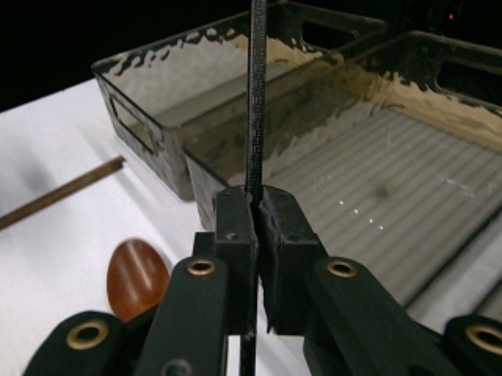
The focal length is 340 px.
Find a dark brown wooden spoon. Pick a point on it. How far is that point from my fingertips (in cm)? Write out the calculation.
Where the fingertips would meet: pixel (244, 207), depth ≈ 11.2 cm
Dark brown wooden spoon: pixel (138, 274), depth ≈ 22.1 cm
Ahead = object depth - fingertip depth = 22.1 - 11.2 = 10.9 cm
Right of the fingertips ≈ -6.0 cm
Down from the fingertips ≈ 5.0 cm
Total distance = √(ahead² + right² + down²) = √(10.9² + (-6.0)² + 5.0²) = 13.4 cm
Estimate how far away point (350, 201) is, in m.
0.269
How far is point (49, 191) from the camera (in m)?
0.321
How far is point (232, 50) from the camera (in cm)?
42.0
